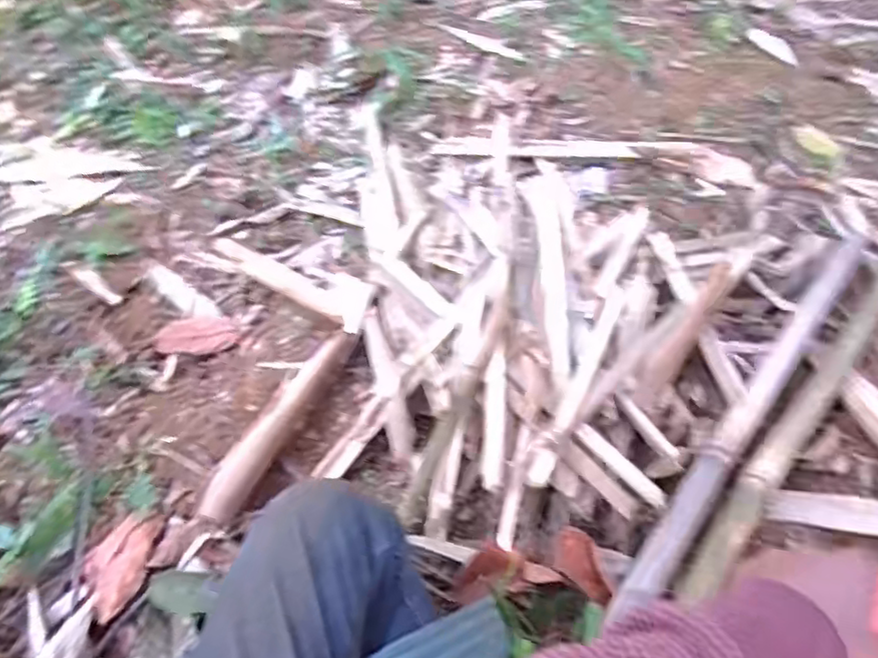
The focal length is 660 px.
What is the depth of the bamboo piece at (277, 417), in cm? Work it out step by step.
Opposite edges: (344, 331), (206, 520)
Physical span ~ 24.7 cm
Apparent span = sqrt((344 - 206)**2 + (520 - 331)**2) = 234 px
Distance from the camera = focal length * physical span / apparent span = 660 * 24.7 / 234 = 69.7 cm
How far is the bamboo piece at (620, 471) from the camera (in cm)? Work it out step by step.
Opposite edges: (578, 427), (664, 506)
Physical span ~ 10.8 cm
Apparent span = sqrt((664 - 578)**2 + (506 - 427)**2) = 117 px
Distance from the camera = focal length * physical span / apparent span = 660 * 10.8 / 117 = 60.9 cm
